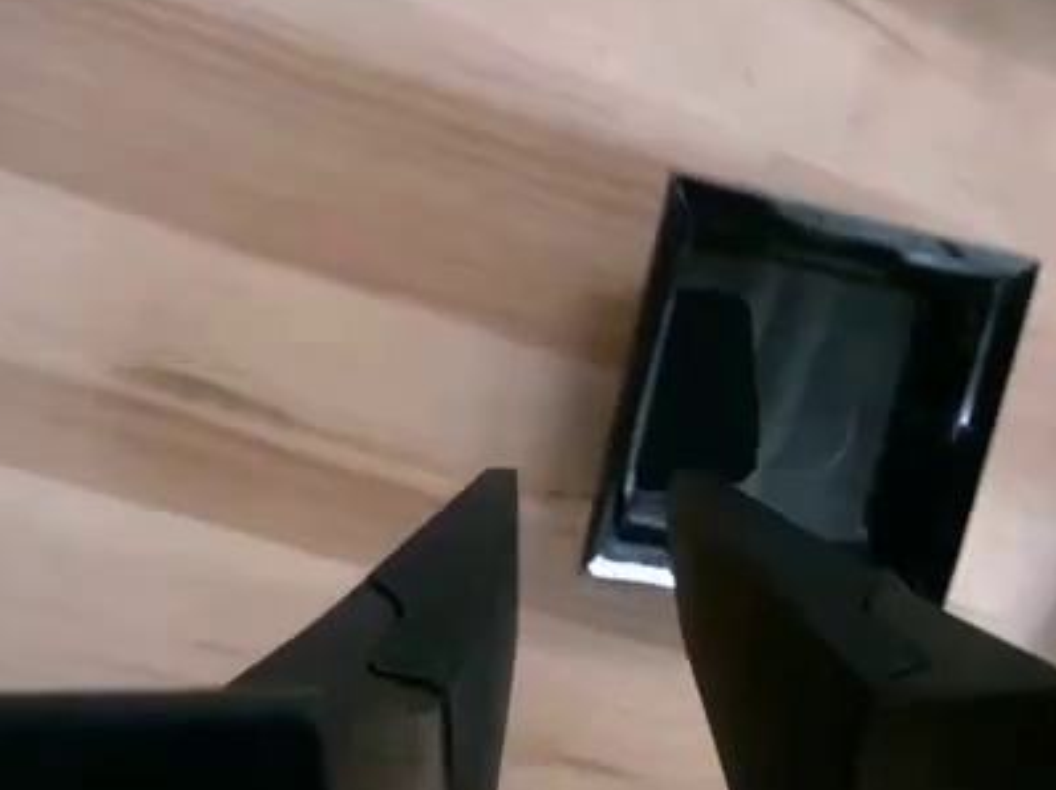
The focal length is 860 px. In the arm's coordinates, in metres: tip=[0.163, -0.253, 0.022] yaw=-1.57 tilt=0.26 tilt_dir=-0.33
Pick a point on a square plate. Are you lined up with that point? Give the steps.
Square plate: pixel (823, 406)
Spot straight below the gripper: (559, 444)
Offset right in the image ≈ 0.044 m
Offset up in the image ≈ 0.007 m
Image right, in the arm's axes = (cos(yaw), sin(yaw)) = (cos(-1.57), sin(-1.57)) = (0.001, -1.000)
Image up, in the arm's axes = (-sin(yaw), cos(yaw)) = (1.000, 0.001)
Move = offset right × image right + offset up × image up = 0.044 × (0.001, -1.000) + 0.007 × (1.000, 0.001) = (0.007, -0.044) m
New position = tip + move = (0.163, -0.253) + (0.007, -0.044) = (0.170, -0.297) m
Length of the move = √(0.007² + (-0.044)²) = 0.045 m
Lined up (within 0.02 m)? 0.045 ≥ 0.02, so no
